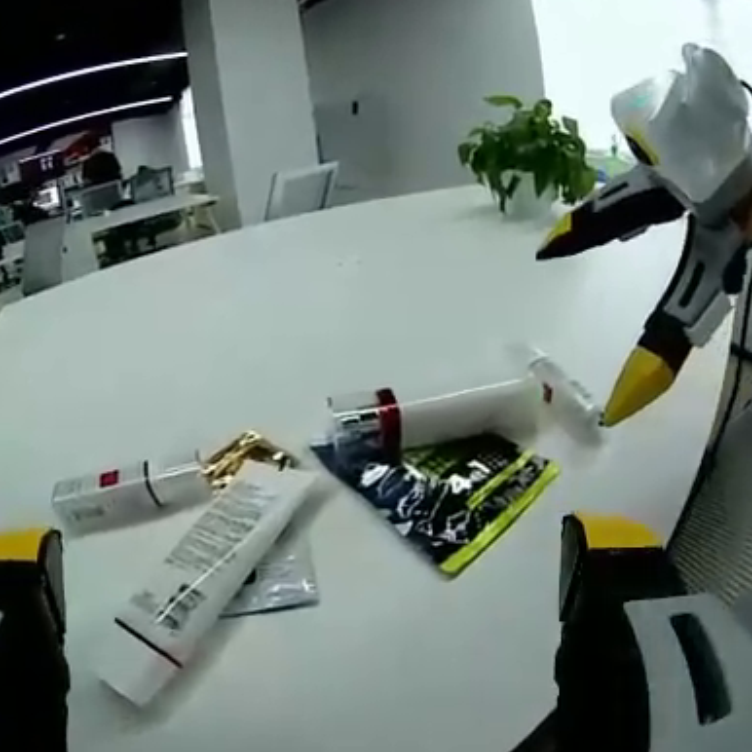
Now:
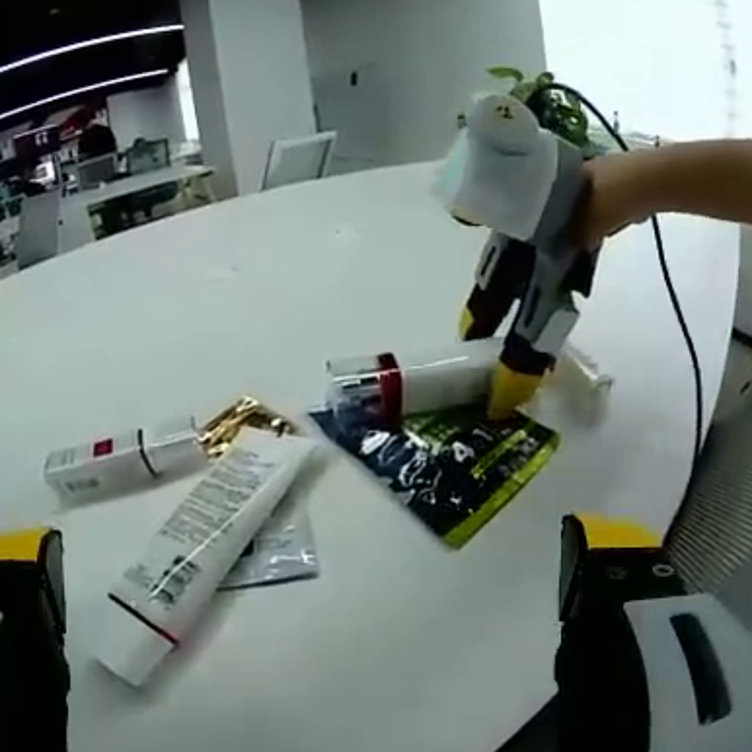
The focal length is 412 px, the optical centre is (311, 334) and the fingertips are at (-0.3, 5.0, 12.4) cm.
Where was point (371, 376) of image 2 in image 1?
[370, 412]
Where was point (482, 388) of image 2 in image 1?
[479, 421]
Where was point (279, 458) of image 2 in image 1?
[281, 491]
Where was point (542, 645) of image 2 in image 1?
[542, 658]
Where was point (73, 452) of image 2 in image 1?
[79, 482]
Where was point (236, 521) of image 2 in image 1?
[239, 550]
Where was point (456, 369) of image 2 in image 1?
[454, 403]
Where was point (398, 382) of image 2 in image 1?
[397, 417]
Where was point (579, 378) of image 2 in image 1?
[575, 408]
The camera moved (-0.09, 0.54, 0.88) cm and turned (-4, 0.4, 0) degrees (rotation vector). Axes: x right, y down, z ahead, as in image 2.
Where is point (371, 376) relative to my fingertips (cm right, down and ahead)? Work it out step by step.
In image 1: (370, 412)
Lens distortion: small
With the camera's turn undone = (370, 412) rotated by (4, -0.4, 0) degrees = (366, 382)
Shift in y = 382 - 376 = 6 px, too small to triangulate
Depth by eye: about 27.6 cm
Right of the camera = (x - centre x) * depth / focal length = (371 - 311) * 27.6 / 412 = 4.0 cm
Down from the camera = (y - centre y) * depth / focal length = (376 - 334) * 27.6 / 412 = 2.8 cm
Offset = (right, down, depth) - fingertips = (4.0, 2.8, 27.6) - (-0.3, 5.0, 12.4) = (4.3, -2.2, 15.2) cm
Between the fingers? no
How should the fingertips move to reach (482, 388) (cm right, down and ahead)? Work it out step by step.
In image 1: (479, 421)
Lens distortion: small
With the camera's turn undone = (479, 421) rotated by (4, -0.4, 0) degrees = (474, 391)
Shift in x = 474 - 482 = -8 px, too small to triangulate
Depth by eye: about 27.6 cm
Right of the camera: about 12.2 cm
Down from the camera: about 3.9 cm
Offset = (right, down, depth) - fingertips = (12.2, 3.9, 27.6) - (-0.3, 5.0, 12.4) = (12.5, -1.1, 15.2) cm
Between the fingers? no
